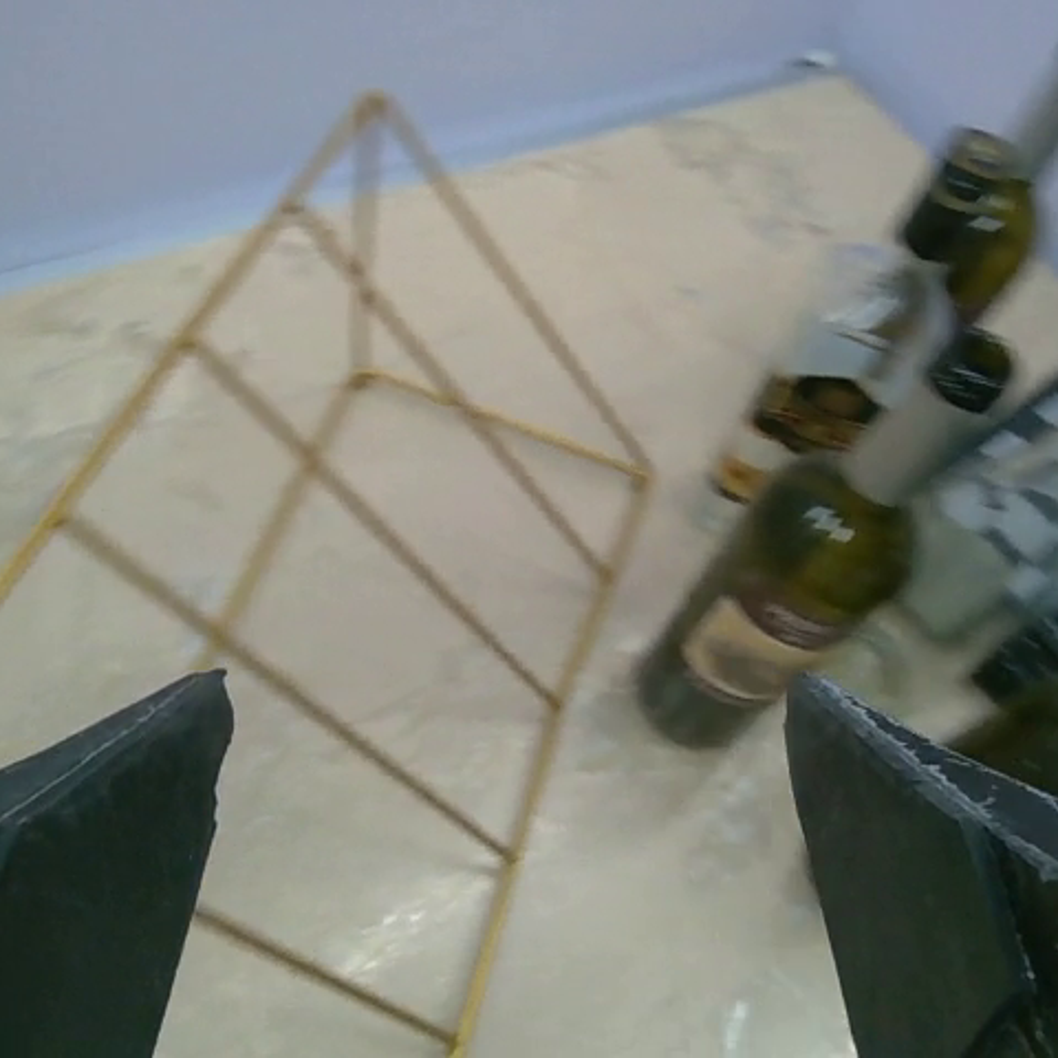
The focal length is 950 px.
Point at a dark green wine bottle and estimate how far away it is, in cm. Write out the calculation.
Position in the image: (812, 563)
Endpoints: (772, 477), (890, 596)
Span in pixels = sqrt((890 - 772)**2 + (596 - 477)**2) = 168 px
Real span ~ 6.6 cm
Depth = focal length * real span / span in pixels = 950 * 6.6 / 168 = 37.3 cm
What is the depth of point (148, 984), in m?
0.12
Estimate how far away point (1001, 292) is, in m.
0.53
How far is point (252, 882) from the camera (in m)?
0.45
